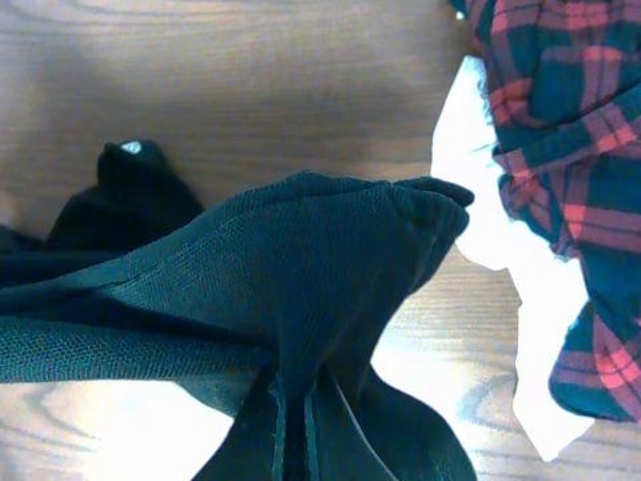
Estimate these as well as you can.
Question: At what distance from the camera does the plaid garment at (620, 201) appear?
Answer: 0.332 metres

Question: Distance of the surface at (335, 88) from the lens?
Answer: 0.440 metres

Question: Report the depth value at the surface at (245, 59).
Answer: 0.455 metres

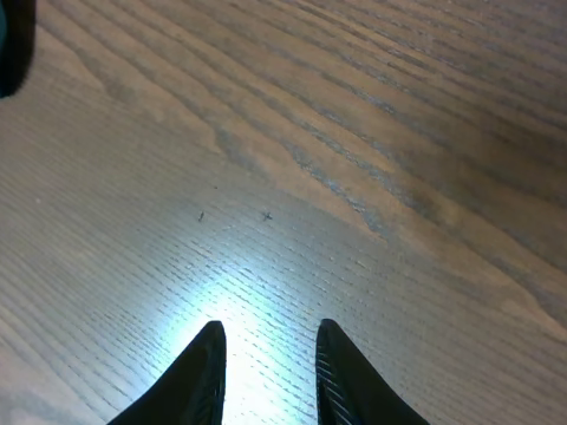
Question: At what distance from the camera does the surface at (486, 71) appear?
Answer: 0.181 metres

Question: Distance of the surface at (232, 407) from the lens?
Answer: 0.211 metres

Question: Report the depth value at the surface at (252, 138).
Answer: 0.208 metres

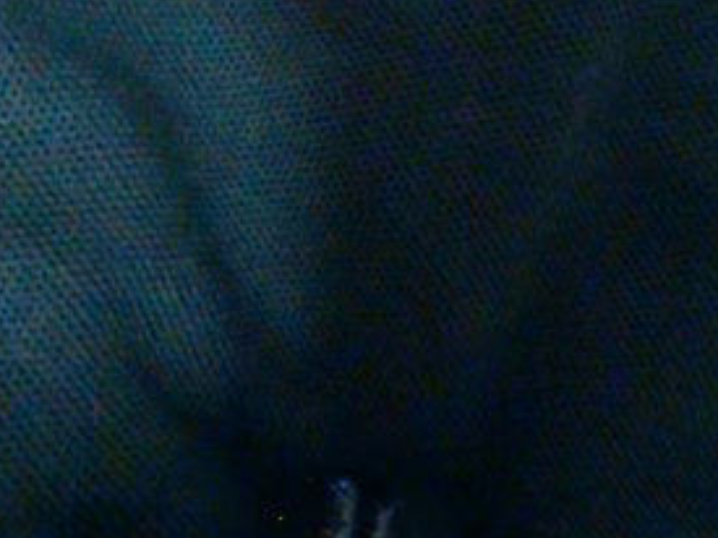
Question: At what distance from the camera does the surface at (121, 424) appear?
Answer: 0.096 metres

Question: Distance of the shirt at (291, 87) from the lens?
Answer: 0.102 metres

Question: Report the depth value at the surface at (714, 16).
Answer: 0.114 metres

